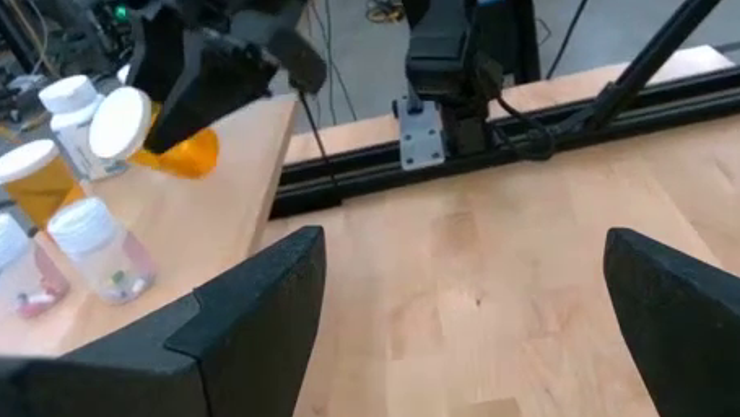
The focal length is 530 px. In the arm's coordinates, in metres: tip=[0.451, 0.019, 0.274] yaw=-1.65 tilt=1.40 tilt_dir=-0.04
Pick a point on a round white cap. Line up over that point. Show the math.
Round white cap: at (30, 157)
Spot straight below the gripper: below the image
Error right in the image ≈ -0.307 m
Error up in the image ≈ 0.241 m
Image right, in the arm's axes = (cos(yaw), sin(yaw)) = (cos(-1.65), sin(-1.65)) = (-0.079, -0.997)
Image up, in the arm's axes = (-sin(yaw), cos(yaw)) = (0.997, -0.079)
Move = error right × image right + error up × image up = -0.307 × (-0.079, -0.997) + 0.241 × (0.997, -0.079) = (0.265, 0.287) m
Goal = tip + move = (0.451, 0.019) + (0.265, 0.287) = (0.716, 0.306) m
Distance to move = √(0.265² + 0.287²) = 0.391 m
Lined up before moving (within 0.02 m)? 0.391 ≥ 0.02, so no
